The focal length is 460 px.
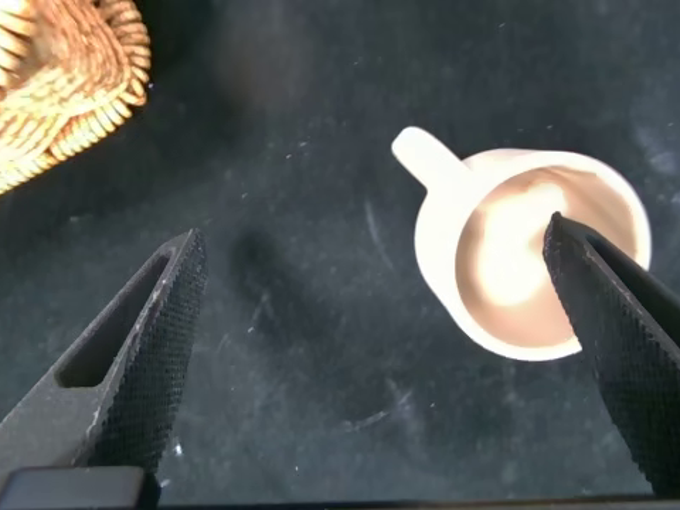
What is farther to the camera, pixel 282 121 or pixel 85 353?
pixel 282 121

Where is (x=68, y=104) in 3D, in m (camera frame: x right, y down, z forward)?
(-0.068, -0.038, 0.113)

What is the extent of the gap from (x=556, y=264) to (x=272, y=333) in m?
0.090

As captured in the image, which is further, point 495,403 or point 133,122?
point 495,403

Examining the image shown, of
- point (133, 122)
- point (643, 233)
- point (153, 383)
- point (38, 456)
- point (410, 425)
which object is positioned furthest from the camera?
point (410, 425)

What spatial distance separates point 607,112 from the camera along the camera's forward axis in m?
0.144

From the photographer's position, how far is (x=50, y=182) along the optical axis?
0.456 ft

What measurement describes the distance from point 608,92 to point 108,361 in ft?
0.513

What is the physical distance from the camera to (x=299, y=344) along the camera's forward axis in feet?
0.510

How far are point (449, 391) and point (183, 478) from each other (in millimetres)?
101

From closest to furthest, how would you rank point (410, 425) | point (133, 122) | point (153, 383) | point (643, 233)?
point (153, 383) → point (643, 233) → point (133, 122) → point (410, 425)

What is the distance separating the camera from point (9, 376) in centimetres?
15.3

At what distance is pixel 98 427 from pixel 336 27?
0.119m

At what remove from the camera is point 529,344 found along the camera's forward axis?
12.0cm

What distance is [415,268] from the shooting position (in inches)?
5.98

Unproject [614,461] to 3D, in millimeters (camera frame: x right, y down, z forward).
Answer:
(106, 79, 175)

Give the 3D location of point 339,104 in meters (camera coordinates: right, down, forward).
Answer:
(0.000, -0.046, 0.138)

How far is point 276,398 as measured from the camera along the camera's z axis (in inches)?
6.28

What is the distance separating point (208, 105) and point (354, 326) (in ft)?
0.276

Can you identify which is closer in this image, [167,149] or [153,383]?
[153,383]

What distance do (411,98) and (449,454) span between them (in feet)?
0.415

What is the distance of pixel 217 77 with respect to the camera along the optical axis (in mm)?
134

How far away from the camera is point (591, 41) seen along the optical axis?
5.46 inches
